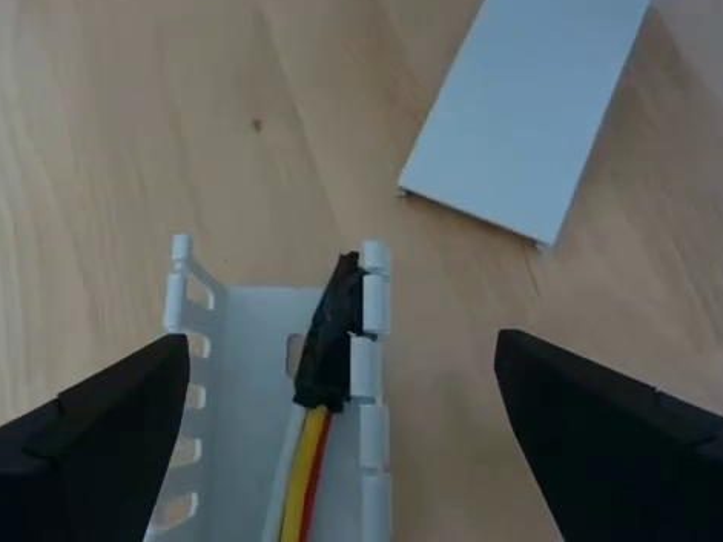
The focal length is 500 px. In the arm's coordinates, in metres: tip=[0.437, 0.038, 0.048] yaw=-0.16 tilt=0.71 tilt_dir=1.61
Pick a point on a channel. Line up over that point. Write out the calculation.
Channel: at (260, 372)
Where the gripper would land: (349, 373)
Error right in the image ≈ -0.029 m
Error up in the image ≈ 0.003 m
Image right, in the arm's axes = (cos(yaw), sin(yaw)) = (cos(-0.16), sin(-0.16)) = (0.987, -0.159)
Image up, in the arm's axes = (-sin(yaw), cos(yaw)) = (0.159, 0.987)
Move = error right · image right + error up · image up = -0.029 · (0.987, -0.159) + 0.003 · (0.159, 0.987) = (-0.028, 0.008) m
Target = tip + move = (0.437, 0.038) + (-0.028, 0.008) = (0.409, 0.046) m
Length of the move = √((-0.028)² + 0.008²) = 0.029 m
Already lined up (within 0.02 m)? 0.029 ≥ 0.02, so no
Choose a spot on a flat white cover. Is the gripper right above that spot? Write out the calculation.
Flat white cover: at (522, 103)
Where the gripper would land: (349, 373)
Error right in the image ≈ 0.060 m
Error up in the image ≈ 0.089 m
Image right, in the arm's axes = (cos(yaw), sin(yaw)) = (cos(-0.16), sin(-0.16)) = (0.987, -0.159)
Image up, in the arm's axes = (-sin(yaw), cos(yaw)) = (0.159, 0.987)
Move = error right · image right + error up · image up = 0.060 · (0.987, -0.159) + 0.089 · (0.159, 0.987) = (0.073, 0.078) m
Target = tip + move = (0.437, 0.038) + (0.073, 0.078) = (0.510, 0.116) m
Length of the move = √(0.073² + 0.078²) = 0.107 m
Lined up (within 0.02 m)? 0.107 ≥ 0.02, so no
